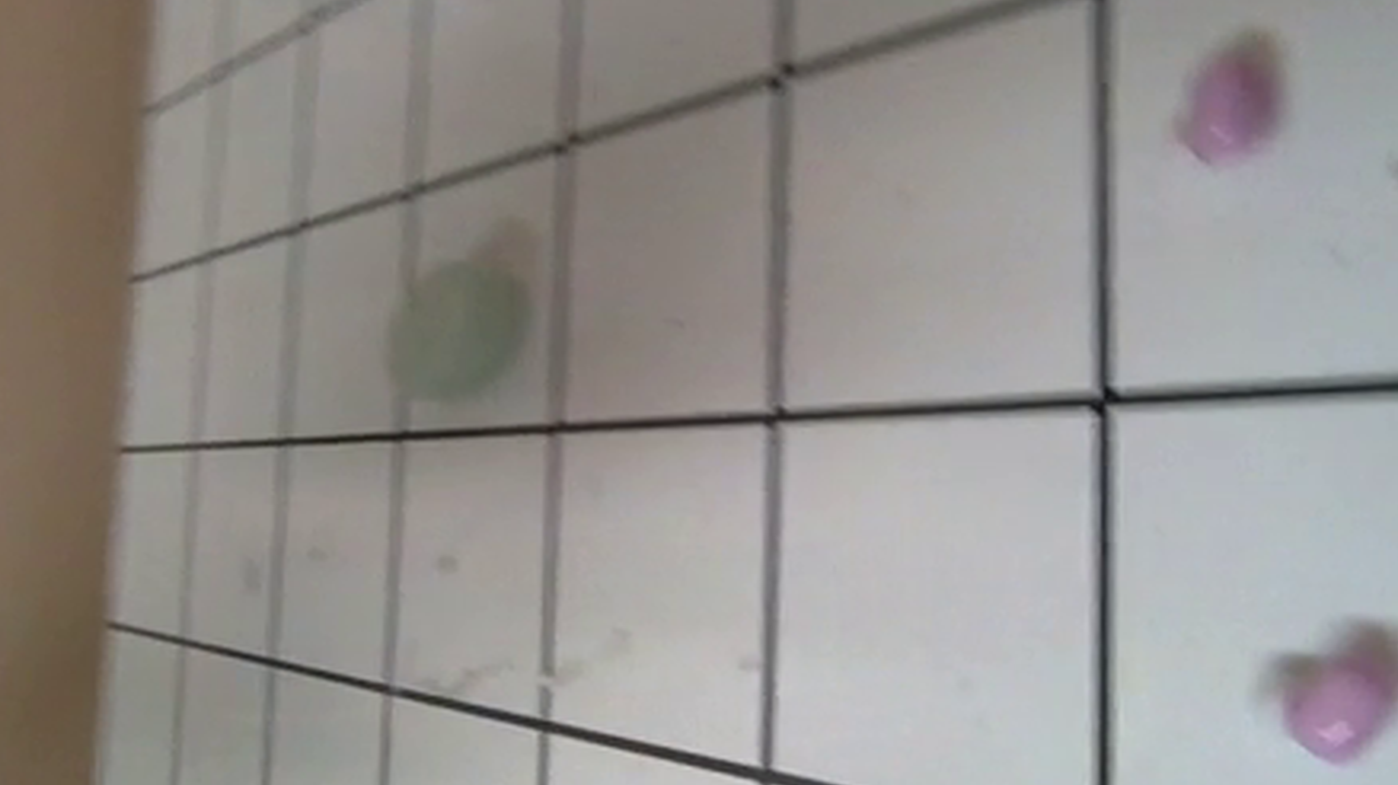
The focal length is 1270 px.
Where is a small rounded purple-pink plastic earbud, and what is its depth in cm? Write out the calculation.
Pixel: (1230, 119)
Edges: (1230, 43), (1230, 161)
Size in the image = 161 − 43 = 118 px
Actual size ≈ 2.6 cm
Depth = focal length × actual size ÷ size in the image = 1270 × 2.6 ÷ 118 = 28.0 cm
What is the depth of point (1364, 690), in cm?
23.6
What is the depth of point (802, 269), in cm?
35.7
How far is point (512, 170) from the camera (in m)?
0.466
